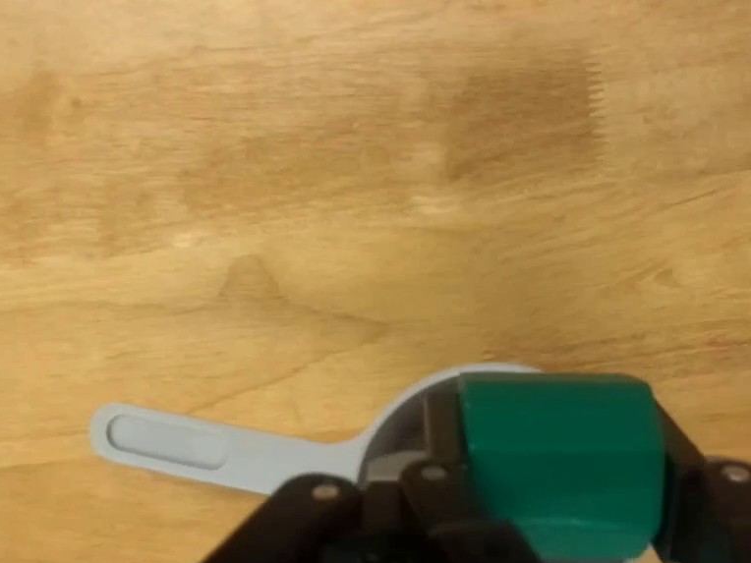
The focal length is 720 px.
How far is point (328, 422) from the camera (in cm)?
27.6
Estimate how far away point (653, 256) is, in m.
0.26
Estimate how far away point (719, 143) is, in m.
0.26
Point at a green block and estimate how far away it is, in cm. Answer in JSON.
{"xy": [564, 433], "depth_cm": 15.0}
